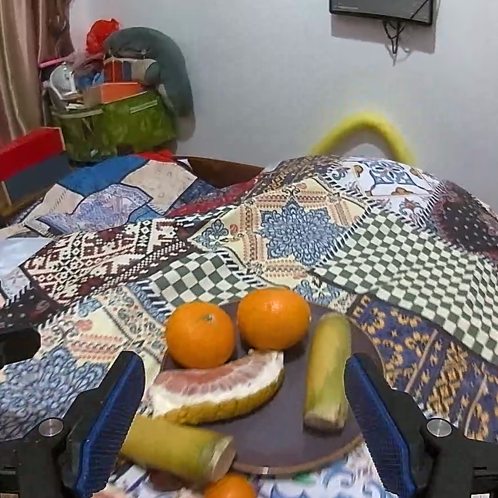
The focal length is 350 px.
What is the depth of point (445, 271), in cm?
42.4
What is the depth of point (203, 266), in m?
0.413
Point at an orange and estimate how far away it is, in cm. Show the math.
Location: (274, 319)
Edges: (236, 319), (310, 319)
Apparent size = 310 - 236 = 74 px
Actual size ≈ 6.7 cm
Depth = focal length × actual size / apparent size = 350 × 6.7 / 74 = 31.7 cm
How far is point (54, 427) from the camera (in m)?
0.072
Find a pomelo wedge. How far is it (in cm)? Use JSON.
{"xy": [219, 391], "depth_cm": 25.6}
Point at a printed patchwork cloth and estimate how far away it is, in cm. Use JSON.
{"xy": [409, 260], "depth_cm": 45.0}
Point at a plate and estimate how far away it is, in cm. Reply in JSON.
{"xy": [297, 447], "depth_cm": 23.6}
